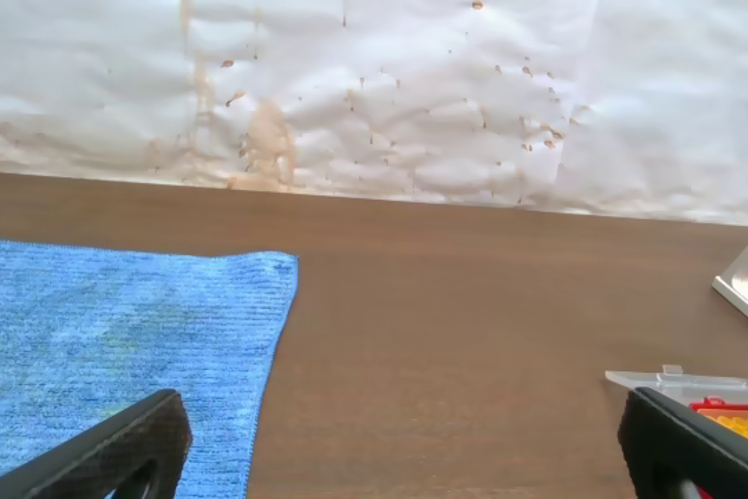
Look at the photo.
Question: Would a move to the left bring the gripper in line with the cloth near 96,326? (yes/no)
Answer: Yes.

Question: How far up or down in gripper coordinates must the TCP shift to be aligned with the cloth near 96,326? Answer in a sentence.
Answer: The gripper's vertical error to the cloth near 96,326, expressed in its own frame, is 13 cm down.

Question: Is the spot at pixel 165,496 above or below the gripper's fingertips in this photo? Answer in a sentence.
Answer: The spot at pixel 165,496 appears below the gripper's fingertips in the photo.

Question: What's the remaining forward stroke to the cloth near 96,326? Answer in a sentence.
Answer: Counting only the direction the gripper points, the cloth near 96,326 is ahead of the jaw tips by 19 cm.

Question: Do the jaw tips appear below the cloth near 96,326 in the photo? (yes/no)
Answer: Yes.

